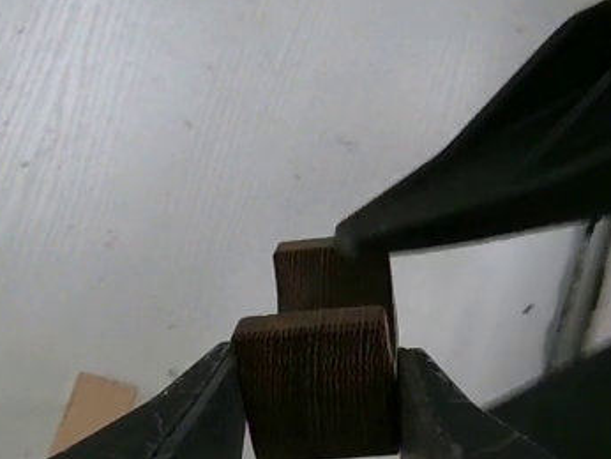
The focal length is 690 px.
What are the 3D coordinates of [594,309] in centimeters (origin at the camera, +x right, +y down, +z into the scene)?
(18.4, 5.1, 42.7)

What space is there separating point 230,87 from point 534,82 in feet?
0.81

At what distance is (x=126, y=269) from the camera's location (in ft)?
1.17

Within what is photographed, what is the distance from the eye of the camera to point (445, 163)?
0.14m

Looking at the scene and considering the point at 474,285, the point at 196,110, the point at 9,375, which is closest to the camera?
the point at 9,375

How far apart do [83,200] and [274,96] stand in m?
0.11

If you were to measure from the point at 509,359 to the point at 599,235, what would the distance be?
10.1 cm

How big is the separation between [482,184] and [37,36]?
0.29 meters

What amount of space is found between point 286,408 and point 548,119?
81 mm

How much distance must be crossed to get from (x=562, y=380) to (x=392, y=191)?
7.1 centimetres

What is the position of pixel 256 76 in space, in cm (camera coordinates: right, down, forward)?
(-2.5, -8.1, 38.0)

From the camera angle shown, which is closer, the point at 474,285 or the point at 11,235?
the point at 11,235

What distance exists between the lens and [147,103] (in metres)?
0.36

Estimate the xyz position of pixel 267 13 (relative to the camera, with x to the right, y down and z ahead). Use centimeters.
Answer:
(-2.0, -11.6, 38.3)

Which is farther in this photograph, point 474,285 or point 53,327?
point 474,285

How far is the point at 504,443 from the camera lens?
86 mm

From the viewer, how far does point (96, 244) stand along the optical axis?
353 mm

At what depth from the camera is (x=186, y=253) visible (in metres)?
0.36

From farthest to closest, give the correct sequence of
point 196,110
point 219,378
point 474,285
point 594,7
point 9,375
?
1. point 474,285
2. point 196,110
3. point 9,375
4. point 594,7
5. point 219,378

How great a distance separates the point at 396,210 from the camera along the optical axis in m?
0.14

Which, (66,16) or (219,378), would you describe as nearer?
(219,378)

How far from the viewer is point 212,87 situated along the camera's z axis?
373 mm

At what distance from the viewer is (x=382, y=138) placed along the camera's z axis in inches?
15.59
